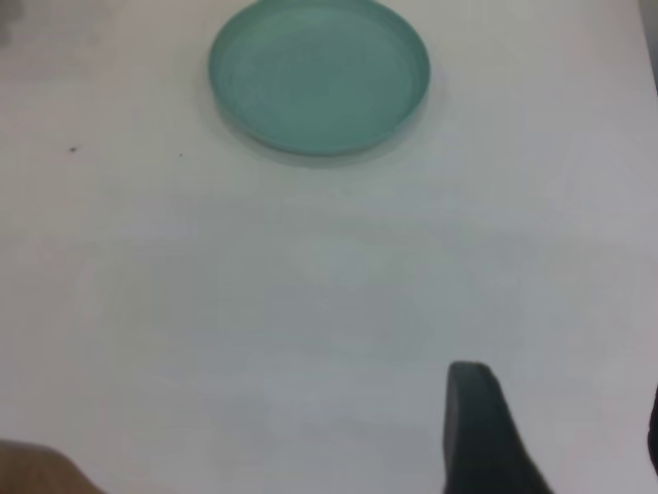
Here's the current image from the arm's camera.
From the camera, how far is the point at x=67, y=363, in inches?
about 17.5 in
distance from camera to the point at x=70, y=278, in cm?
about 47.7 cm
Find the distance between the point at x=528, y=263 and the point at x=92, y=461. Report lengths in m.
about 0.345 m
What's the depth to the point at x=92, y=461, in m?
about 0.410 m
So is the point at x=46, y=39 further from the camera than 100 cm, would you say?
no
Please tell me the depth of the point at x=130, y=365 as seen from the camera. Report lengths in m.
about 0.443 m
